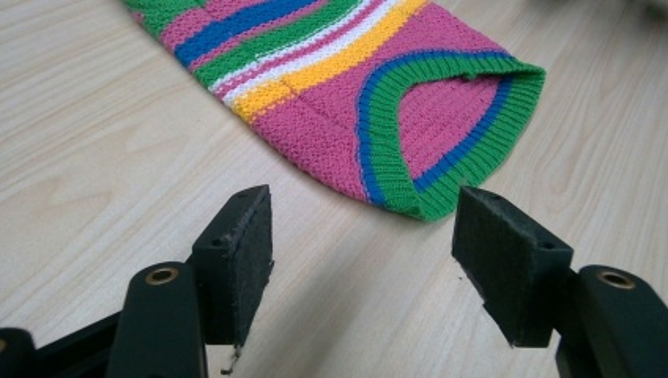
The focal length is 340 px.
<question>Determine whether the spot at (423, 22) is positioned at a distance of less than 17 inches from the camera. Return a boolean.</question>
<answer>true</answer>
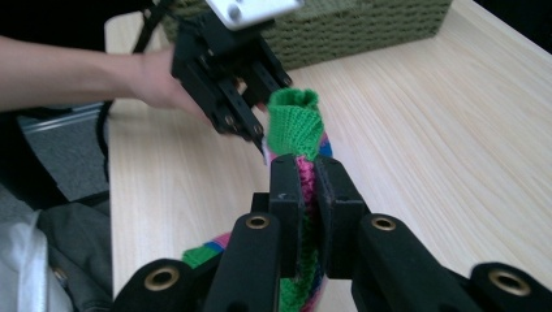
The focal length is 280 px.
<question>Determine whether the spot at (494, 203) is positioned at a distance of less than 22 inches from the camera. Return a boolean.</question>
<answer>true</answer>
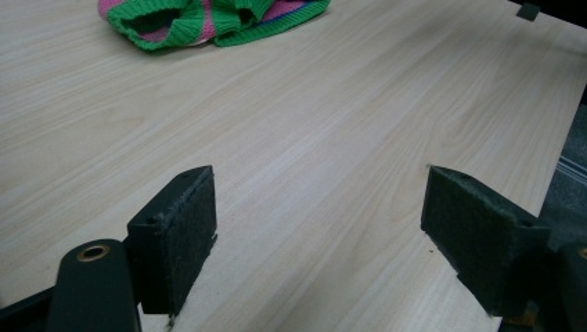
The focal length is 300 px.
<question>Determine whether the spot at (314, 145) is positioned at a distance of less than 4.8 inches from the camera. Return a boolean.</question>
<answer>false</answer>
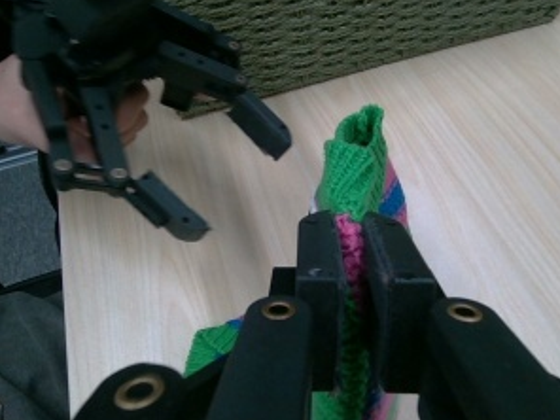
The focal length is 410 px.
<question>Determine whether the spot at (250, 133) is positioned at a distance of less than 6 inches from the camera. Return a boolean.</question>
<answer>false</answer>
